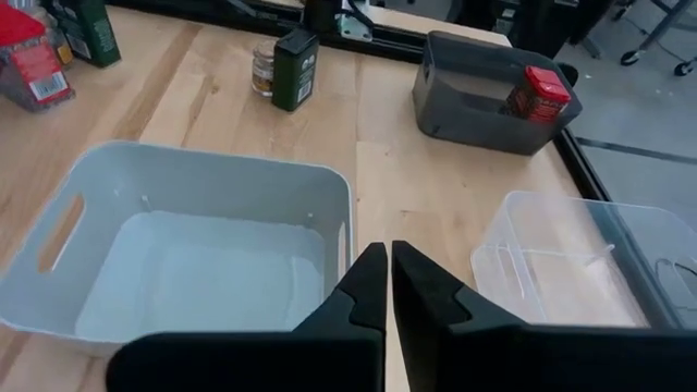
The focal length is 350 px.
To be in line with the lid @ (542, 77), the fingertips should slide 23.4 cm to the right.
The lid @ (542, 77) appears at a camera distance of 44.7 cm.
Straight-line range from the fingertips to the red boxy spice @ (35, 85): 41.3 cm.
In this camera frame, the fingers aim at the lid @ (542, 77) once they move up.
